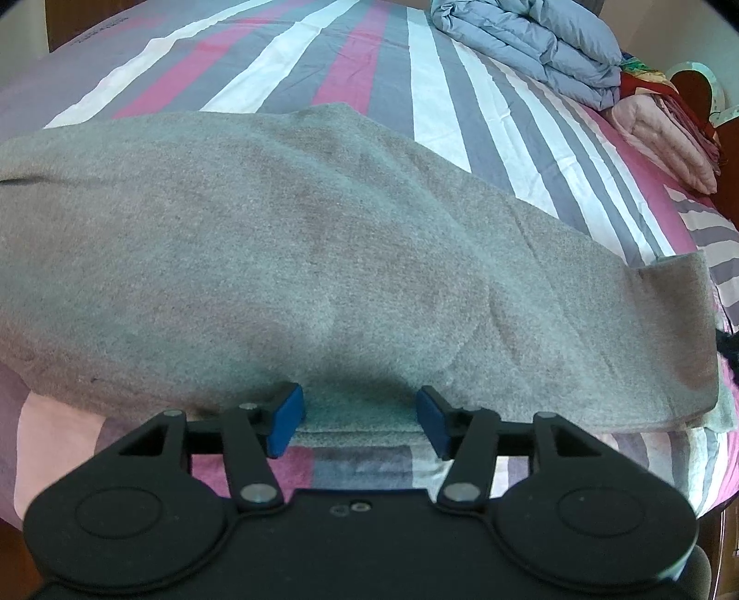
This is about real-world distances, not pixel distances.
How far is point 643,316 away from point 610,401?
6.11 inches

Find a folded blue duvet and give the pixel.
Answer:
(530, 41)

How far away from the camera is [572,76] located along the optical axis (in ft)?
2.020

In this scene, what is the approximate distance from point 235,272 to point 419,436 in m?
0.127

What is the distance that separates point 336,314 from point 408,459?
0.082 meters

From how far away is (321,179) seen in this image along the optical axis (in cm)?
20.2

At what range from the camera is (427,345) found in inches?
7.07

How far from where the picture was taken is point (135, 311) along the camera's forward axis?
146 millimetres

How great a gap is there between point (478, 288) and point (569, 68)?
0.895 m

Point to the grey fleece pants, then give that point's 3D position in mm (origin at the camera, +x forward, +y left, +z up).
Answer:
(323, 258), at (185, 21, 33)

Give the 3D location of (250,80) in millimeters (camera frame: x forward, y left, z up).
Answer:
(305, 126, 270)

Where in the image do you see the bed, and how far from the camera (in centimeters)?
[350,69], 36.4 centimeters

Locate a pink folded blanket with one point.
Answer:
(665, 138)

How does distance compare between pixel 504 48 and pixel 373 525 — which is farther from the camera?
pixel 504 48

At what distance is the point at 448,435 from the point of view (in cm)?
10.0

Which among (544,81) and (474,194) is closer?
(474,194)

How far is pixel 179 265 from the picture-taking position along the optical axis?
162 millimetres

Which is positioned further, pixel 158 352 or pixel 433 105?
pixel 433 105

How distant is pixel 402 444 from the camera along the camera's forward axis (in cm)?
16.2

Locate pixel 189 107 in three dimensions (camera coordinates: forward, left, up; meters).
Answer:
(0.261, 0.170, 0.209)

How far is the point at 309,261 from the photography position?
0.598 feet
